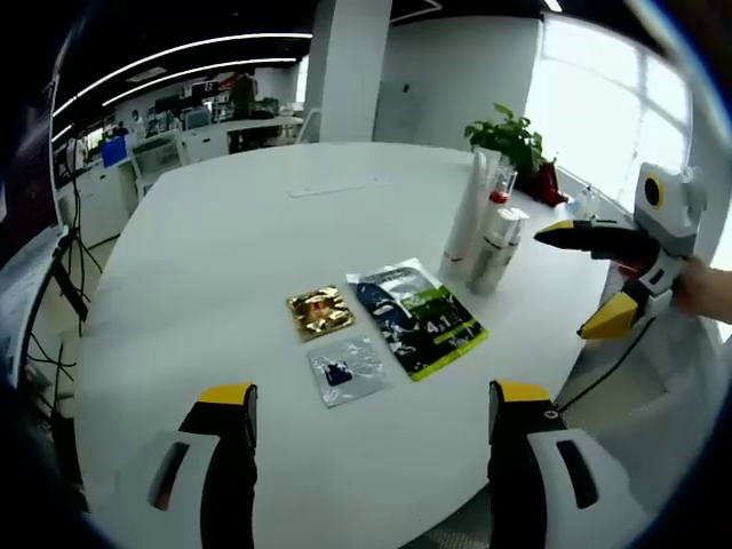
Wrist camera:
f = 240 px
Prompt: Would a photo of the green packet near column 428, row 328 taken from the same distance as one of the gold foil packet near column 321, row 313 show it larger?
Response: Yes

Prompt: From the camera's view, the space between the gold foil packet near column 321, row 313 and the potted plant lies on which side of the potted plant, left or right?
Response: Left

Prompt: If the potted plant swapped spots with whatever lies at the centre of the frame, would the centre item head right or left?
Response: Right

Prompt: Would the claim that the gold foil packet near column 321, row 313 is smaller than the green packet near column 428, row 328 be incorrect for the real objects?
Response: No

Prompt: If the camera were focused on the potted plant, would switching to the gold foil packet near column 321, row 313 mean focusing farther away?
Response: No

